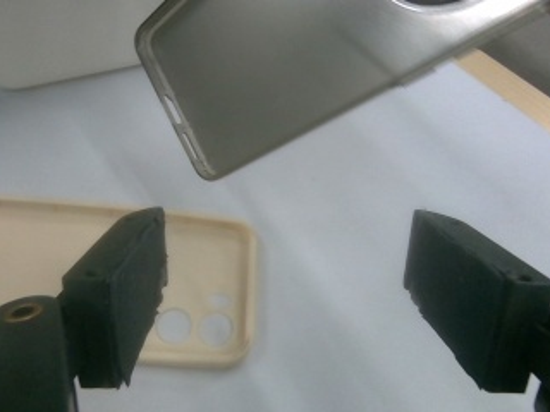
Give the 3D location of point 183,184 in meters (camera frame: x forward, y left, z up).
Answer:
(0.235, 0.059, 0.014)

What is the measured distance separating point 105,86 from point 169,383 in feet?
0.71

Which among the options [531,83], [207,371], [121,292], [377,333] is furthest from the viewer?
[531,83]

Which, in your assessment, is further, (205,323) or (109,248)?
(205,323)

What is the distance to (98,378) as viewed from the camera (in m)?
0.07

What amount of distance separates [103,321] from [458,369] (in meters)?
0.19

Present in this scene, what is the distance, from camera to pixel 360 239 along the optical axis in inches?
9.22

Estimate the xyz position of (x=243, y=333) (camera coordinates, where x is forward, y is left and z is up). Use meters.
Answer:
(0.187, 0.016, -0.064)

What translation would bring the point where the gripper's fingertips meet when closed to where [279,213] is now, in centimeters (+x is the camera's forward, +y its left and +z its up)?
(12.2, 0.0, 0.1)

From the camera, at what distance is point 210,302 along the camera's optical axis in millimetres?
194

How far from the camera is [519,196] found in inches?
11.02

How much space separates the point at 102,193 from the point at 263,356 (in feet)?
0.44

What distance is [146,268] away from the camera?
8.4 cm

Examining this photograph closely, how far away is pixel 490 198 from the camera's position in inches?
10.79

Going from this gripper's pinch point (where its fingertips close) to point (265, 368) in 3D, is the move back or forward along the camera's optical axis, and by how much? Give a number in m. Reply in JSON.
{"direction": "forward", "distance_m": 0.068}

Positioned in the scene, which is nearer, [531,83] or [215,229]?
[215,229]

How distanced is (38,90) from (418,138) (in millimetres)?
288

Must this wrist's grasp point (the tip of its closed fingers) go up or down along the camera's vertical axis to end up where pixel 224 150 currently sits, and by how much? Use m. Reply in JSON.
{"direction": "up", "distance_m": 0.029}

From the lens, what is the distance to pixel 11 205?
0.660 ft

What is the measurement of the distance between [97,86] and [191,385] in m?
0.22

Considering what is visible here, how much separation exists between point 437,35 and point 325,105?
0.04 m

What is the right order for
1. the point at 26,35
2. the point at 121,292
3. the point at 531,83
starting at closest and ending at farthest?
the point at 121,292
the point at 26,35
the point at 531,83

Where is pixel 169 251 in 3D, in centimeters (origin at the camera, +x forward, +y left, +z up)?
(20.6, 5.9, -2.5)

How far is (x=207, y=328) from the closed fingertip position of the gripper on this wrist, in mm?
99

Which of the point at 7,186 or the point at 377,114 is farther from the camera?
the point at 377,114

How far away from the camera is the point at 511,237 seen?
0.838 feet

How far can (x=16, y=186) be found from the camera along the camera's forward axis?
213 millimetres
